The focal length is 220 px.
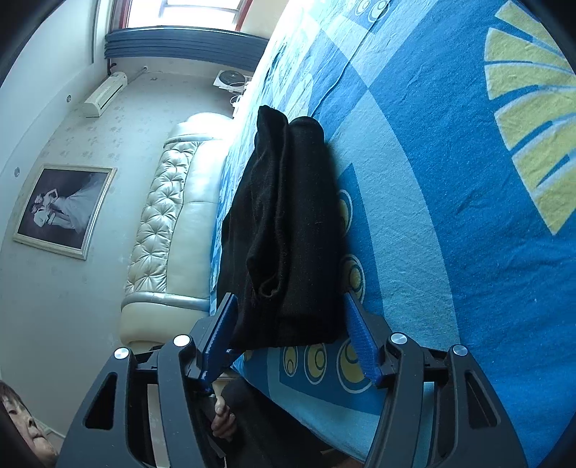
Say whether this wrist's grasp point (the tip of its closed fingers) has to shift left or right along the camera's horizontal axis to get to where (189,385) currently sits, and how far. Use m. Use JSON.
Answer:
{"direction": "left", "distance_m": 0.037}

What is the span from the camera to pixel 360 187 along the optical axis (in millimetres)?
133

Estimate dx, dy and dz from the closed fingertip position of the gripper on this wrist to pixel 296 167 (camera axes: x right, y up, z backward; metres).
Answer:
(0.002, 0.085, -0.011)

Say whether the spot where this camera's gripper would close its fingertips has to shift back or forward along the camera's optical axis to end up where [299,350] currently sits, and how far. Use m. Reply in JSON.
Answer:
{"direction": "forward", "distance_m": 0.045}

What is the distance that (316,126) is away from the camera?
0.542 ft

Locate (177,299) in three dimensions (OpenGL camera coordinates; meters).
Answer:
(-0.607, -0.309, -1.040)

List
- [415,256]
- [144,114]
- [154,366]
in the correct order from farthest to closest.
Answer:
[144,114], [415,256], [154,366]

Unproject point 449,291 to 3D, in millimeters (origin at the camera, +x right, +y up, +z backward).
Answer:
(63, -20, -70)

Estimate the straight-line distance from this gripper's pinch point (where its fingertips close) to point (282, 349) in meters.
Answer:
0.107

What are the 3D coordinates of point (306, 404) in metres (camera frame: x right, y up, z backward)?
(0.012, -0.134, -0.146)

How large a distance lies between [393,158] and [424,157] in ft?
0.072

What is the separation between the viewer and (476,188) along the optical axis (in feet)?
0.202

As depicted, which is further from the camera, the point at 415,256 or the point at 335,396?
the point at 335,396

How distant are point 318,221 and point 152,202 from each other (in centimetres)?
153.7

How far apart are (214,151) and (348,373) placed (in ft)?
5.532

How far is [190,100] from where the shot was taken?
2008 millimetres

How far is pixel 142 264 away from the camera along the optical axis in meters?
1.105

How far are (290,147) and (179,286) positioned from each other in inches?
45.43

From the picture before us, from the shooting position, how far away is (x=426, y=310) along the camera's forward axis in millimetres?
78

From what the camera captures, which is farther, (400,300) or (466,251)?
(400,300)

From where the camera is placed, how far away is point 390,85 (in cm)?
10.6

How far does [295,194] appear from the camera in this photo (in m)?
0.132

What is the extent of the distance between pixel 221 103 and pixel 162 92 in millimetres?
858

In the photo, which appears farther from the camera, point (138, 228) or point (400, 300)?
point (138, 228)

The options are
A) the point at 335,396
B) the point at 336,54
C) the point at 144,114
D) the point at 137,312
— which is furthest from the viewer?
the point at 144,114

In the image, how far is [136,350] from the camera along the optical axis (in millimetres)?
925

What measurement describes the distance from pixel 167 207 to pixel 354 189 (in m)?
1.434
